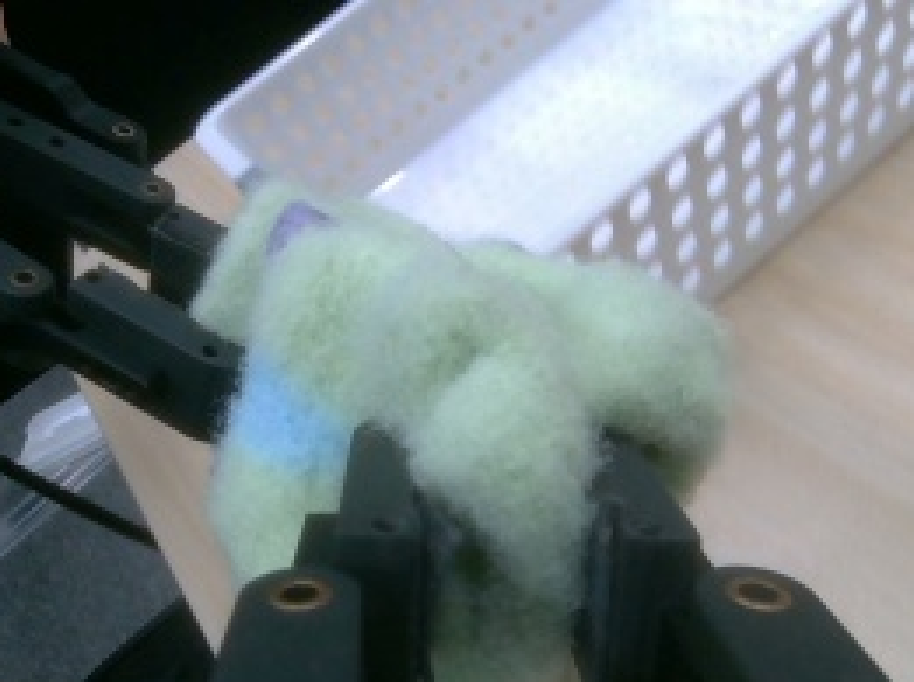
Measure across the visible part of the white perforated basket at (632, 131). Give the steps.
Real size: about 26.2 cm
Edges: (204, 148), (884, 148)
Apparent size = 884 - 204 = 680 px
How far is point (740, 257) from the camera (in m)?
0.259
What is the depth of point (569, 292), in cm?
9.3
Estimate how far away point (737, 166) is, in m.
0.228
